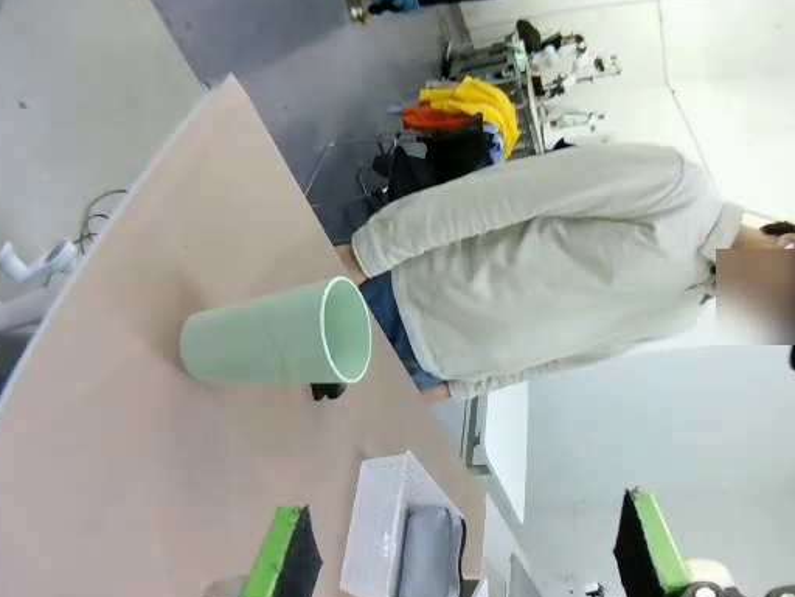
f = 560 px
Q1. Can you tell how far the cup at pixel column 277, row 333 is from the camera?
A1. 43.0 cm

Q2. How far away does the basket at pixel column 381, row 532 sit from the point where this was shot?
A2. 72.8 cm

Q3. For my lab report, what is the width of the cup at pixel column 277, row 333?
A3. 7.5 cm

